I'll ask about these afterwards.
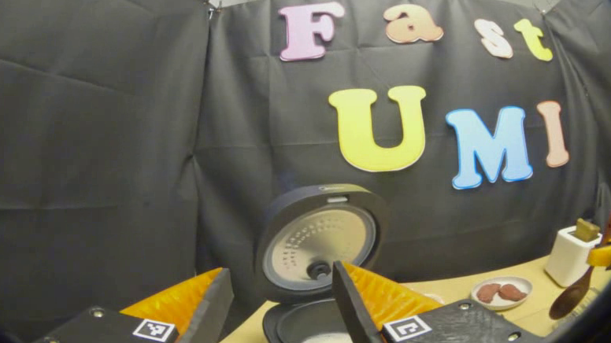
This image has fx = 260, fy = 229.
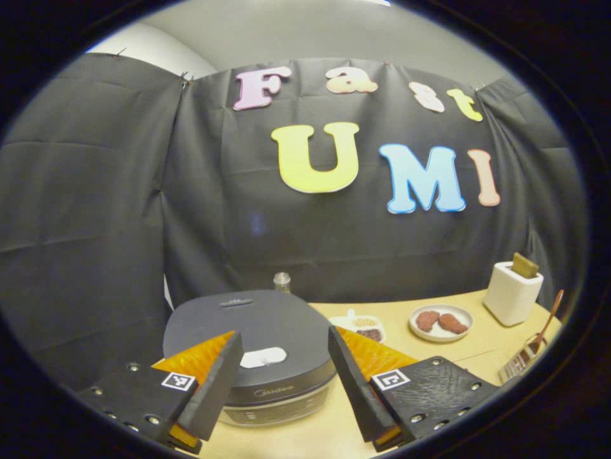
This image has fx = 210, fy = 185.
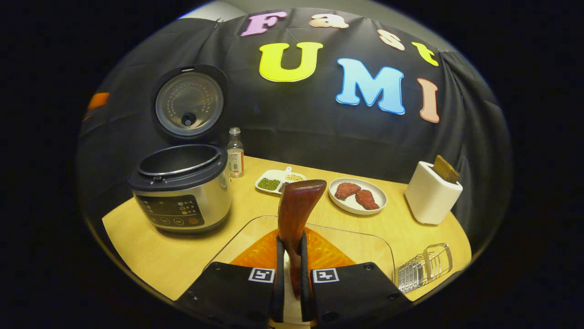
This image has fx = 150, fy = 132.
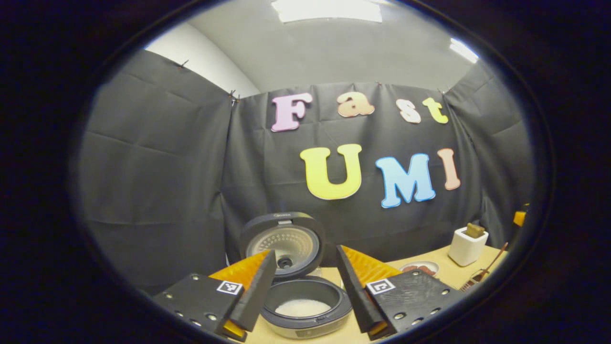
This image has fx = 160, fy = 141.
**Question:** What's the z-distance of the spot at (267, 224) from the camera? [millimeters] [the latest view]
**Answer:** About 299 millimetres.

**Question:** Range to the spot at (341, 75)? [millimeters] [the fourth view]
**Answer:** 2210 millimetres.

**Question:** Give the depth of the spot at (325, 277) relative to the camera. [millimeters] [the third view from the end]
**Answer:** Depth: 752 millimetres.

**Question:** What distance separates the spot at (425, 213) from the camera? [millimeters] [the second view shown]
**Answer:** Depth: 696 millimetres.

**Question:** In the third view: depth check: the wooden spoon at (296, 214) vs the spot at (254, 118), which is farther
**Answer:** The spot at (254, 118).

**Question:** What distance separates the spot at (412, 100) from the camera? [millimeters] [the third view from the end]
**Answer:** Around 677 millimetres.

